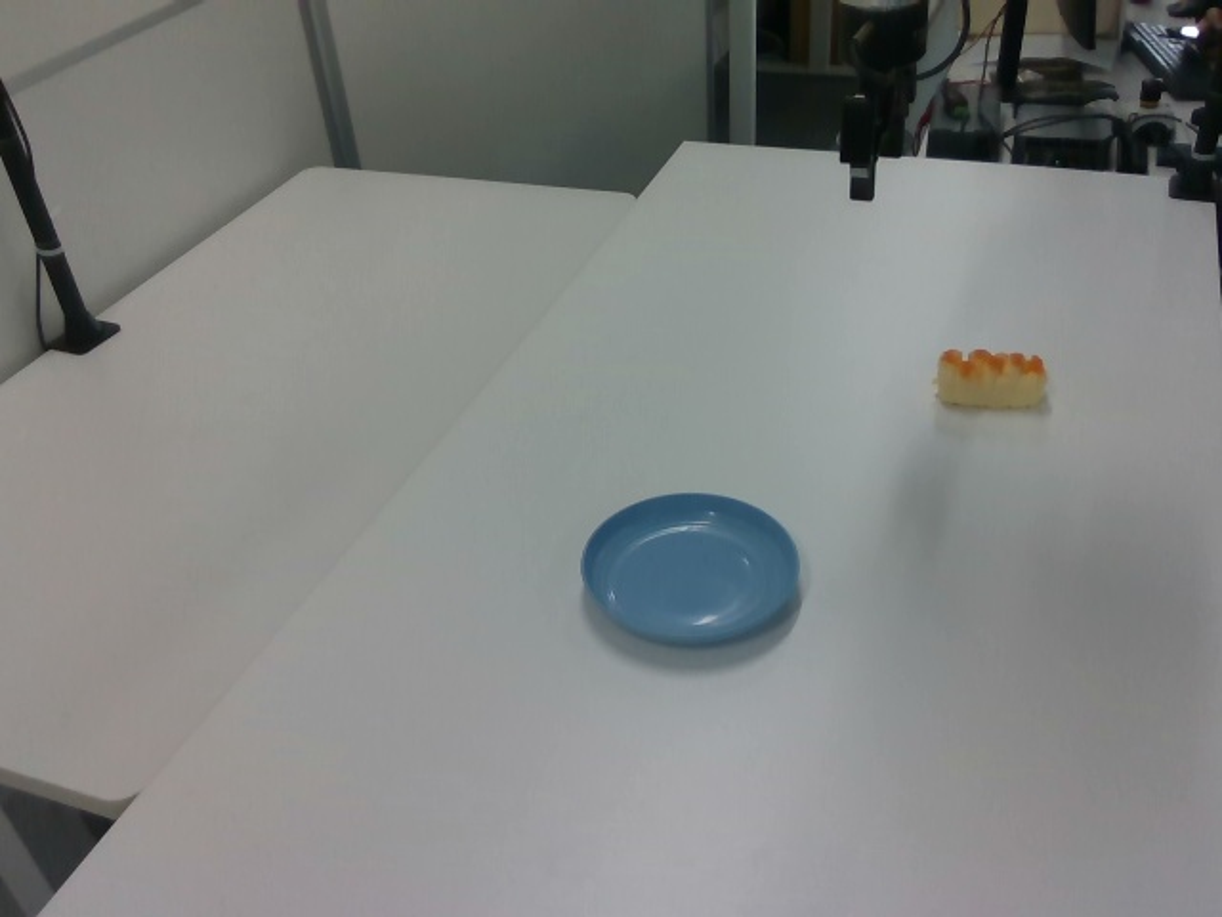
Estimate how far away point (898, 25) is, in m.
0.974
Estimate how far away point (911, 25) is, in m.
0.978
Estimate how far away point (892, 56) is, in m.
0.989
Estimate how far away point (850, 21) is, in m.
0.988
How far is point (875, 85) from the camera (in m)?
1.006
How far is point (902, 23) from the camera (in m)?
0.974
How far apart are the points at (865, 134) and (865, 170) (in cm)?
4.4
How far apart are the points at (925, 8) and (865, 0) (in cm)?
6.1
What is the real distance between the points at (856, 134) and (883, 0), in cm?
10.9
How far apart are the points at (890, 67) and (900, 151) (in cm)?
13.6
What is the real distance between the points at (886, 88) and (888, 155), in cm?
11.2
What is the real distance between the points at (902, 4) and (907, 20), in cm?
1.9
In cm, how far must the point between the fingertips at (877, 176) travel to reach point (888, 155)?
4.3
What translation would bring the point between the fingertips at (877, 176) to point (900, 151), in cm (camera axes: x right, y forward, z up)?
2.7, 2.1, 2.9
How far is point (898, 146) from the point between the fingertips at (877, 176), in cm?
4.5
